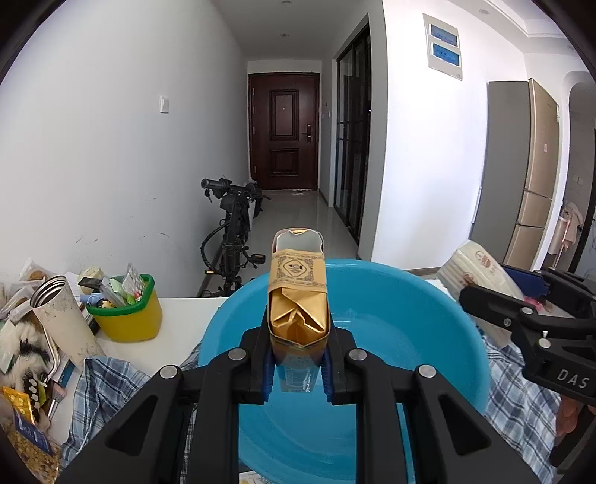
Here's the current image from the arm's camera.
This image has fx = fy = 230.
The point at 471,165 appears at a camera distance of 130 centimeters.
Judging by eye, the point at 380,148 is 134 centimeters from the camera.
Taking depth into account, the point at 158,180 and the point at 435,266 are 211 centimeters apart.
The distance between the lens and the point at 386,255 is 167 centimeters.
From the lens, the point at 435,266 is about 174 centimeters away.
In camera coordinates, the point at 276,121 has a depth of 349 centimeters.
Taking depth into account, the point at 276,121 and the point at 410,315 are 397 centimeters apart.
Measured from the camera, the point at 410,315 is 33 centimeters away.
